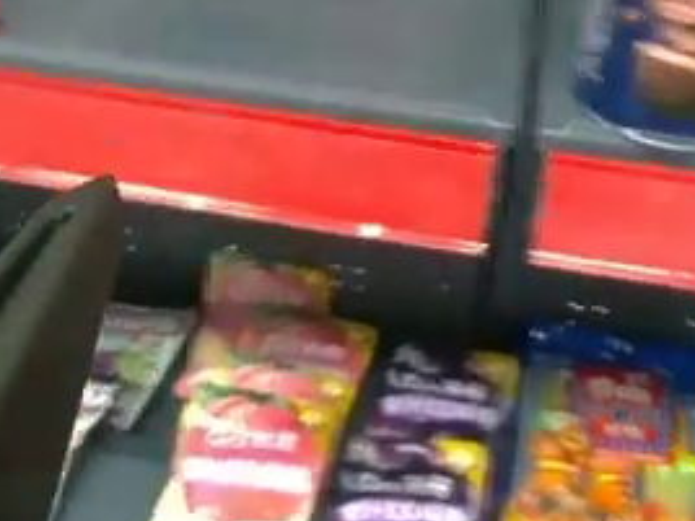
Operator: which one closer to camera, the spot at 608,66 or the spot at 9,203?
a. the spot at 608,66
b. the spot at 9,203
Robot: a. the spot at 608,66
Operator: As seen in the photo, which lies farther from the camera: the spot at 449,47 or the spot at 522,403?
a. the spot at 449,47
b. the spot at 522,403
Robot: b. the spot at 522,403
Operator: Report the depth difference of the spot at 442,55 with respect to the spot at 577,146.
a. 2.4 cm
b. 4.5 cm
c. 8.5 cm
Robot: b. 4.5 cm
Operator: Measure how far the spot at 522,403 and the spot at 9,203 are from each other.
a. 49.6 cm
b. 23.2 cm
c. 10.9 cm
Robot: a. 49.6 cm
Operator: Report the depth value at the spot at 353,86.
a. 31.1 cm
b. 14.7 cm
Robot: a. 31.1 cm
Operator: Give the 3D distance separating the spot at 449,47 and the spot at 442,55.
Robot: 0.7 cm
